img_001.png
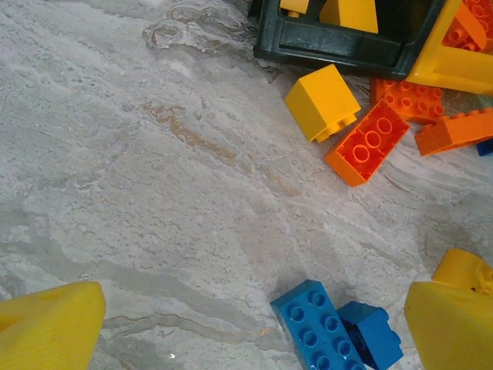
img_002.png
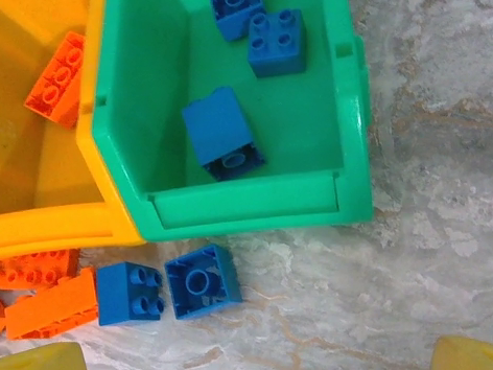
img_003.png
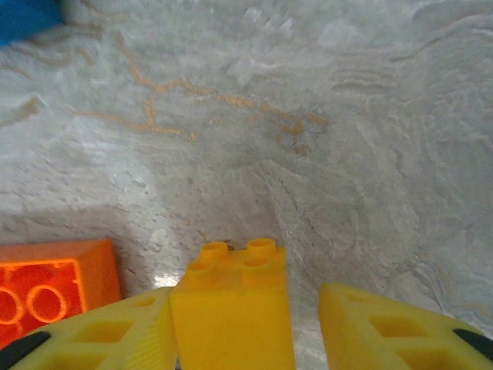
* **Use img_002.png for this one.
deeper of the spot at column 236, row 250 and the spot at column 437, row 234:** the spot at column 236, row 250
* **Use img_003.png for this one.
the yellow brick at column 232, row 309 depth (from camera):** 7.8 cm
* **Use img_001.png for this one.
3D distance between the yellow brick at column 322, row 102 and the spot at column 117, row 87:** 14.0 cm
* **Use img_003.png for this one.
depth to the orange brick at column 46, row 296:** 10.4 cm
